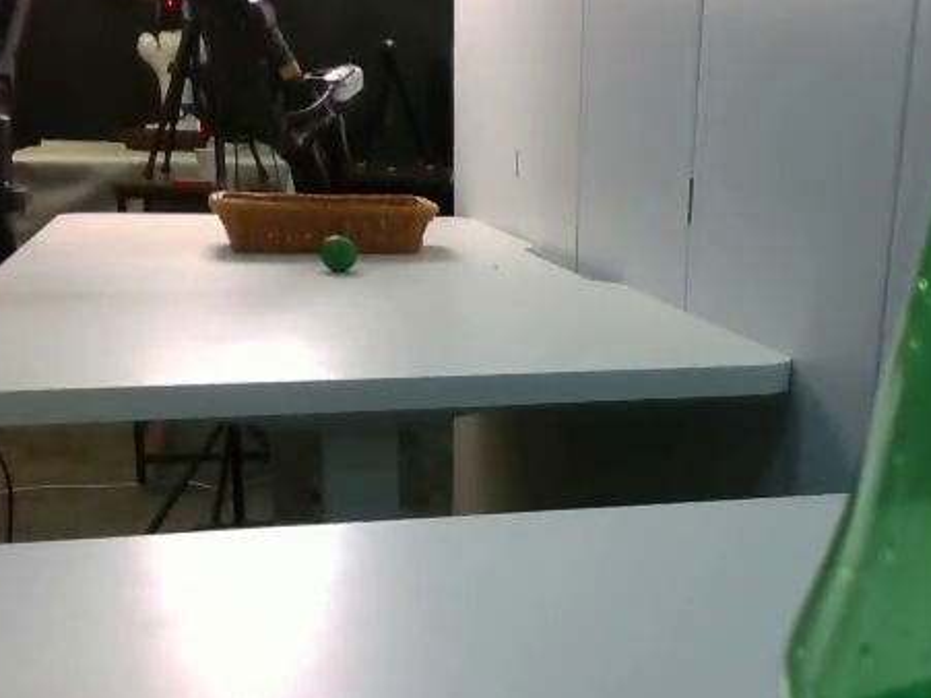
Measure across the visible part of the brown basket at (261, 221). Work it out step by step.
True span ≈ 26.8 cm
Edges: (221, 223), (430, 223)
Apparent span = 430 − 221 = 209 px
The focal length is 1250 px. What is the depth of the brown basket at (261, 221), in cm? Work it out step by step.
Distance from the camera = focal length × true span / apparent span = 1250 × 26.8 / 209 = 160.3 cm
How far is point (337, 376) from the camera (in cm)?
93.6
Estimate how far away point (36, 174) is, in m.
3.633
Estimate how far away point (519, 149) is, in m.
1.871
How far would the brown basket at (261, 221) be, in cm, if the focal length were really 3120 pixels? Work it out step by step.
Distance from the camera = focal length × true span / apparent span = 3120 × 26.8 / 209 = 400.1 cm
